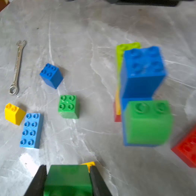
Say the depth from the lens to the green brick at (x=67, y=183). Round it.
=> 8 cm
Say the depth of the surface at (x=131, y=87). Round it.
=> 14 cm
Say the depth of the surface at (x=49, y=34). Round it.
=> 35 cm
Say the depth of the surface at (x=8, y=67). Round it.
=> 31 cm
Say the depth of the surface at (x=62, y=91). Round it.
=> 27 cm
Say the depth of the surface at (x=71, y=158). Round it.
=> 22 cm
